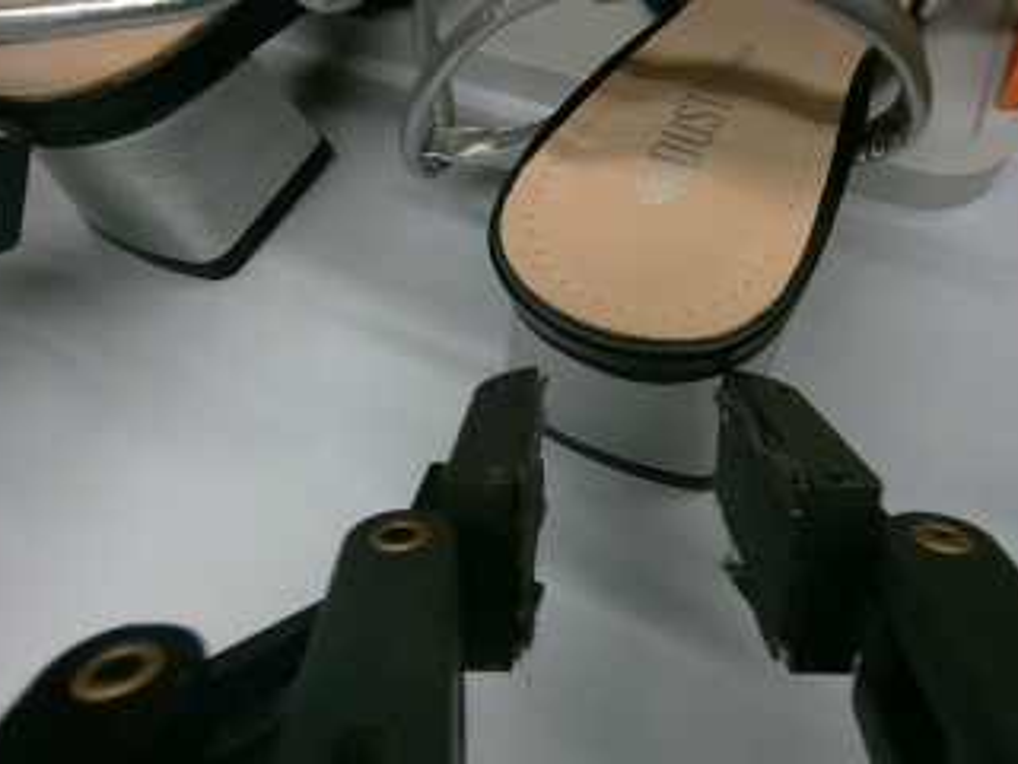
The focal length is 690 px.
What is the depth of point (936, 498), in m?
0.14
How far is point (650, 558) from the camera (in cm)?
13.5
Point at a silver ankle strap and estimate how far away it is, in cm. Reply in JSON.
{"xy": [440, 144], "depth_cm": 17.5}
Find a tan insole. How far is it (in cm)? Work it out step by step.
Pixel: (660, 211)
Opposite edges: (566, 121), (817, 205)
Apparent size = √((817 − 566)² + (205 − 121)²) = 265 px
Physical size ≈ 4.6 cm
Depth = focal length × physical size / apparent size = 690 × 4.6 / 265 = 12.0 cm
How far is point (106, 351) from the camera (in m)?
0.16
